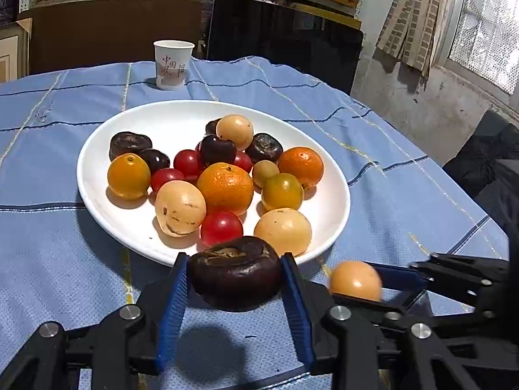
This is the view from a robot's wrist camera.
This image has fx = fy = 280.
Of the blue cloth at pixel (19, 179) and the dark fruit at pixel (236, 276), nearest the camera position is the dark fruit.
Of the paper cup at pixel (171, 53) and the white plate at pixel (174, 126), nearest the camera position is the white plate.
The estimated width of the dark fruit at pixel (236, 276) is 4cm.
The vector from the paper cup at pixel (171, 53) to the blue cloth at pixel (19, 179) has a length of 31cm.
